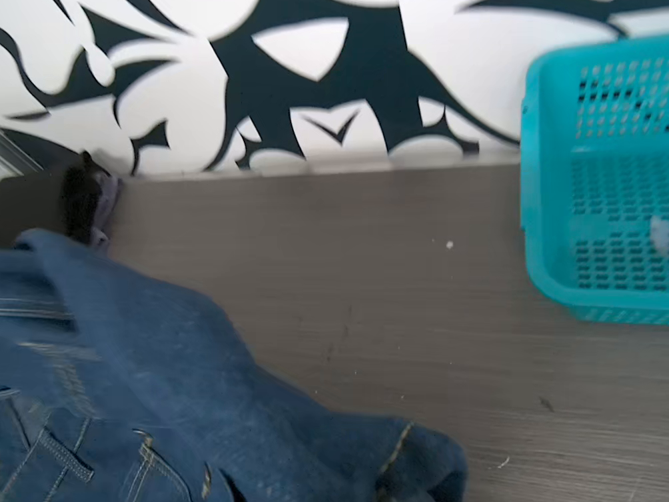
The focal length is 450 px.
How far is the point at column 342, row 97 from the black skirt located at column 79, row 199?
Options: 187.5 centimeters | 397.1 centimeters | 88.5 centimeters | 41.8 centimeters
41.8 centimeters

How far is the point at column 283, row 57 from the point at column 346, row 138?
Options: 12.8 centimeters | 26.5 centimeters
12.8 centimeters

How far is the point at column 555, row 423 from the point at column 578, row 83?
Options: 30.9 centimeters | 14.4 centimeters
30.9 centimeters

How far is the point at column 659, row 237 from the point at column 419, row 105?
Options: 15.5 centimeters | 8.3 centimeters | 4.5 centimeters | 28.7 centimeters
28.7 centimeters

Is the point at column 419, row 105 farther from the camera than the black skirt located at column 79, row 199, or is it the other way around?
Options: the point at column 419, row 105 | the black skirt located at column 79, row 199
the black skirt located at column 79, row 199

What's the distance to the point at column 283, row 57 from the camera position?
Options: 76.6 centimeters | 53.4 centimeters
53.4 centimeters

